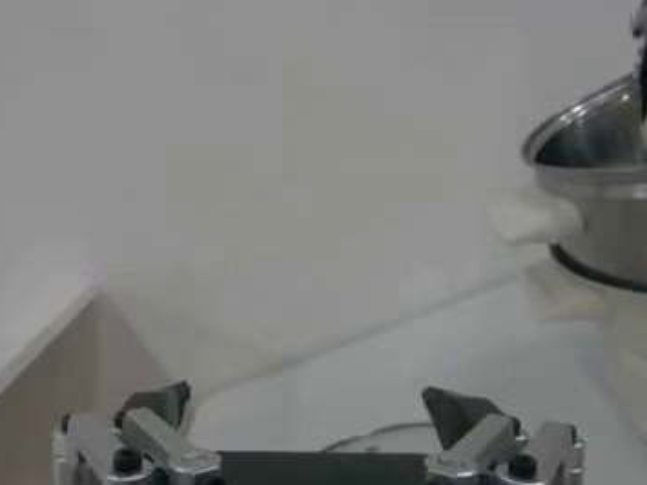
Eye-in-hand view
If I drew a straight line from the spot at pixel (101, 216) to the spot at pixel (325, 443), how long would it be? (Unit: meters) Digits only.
0.399
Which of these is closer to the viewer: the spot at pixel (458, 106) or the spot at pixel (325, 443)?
spot at pixel (325, 443)
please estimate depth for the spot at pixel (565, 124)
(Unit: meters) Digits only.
0.488
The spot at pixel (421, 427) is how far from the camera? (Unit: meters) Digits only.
0.552
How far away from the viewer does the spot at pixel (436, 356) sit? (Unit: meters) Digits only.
0.663
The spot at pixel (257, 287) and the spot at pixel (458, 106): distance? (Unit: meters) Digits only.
0.326
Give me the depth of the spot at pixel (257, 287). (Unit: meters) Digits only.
0.766
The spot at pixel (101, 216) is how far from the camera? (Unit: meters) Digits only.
0.747
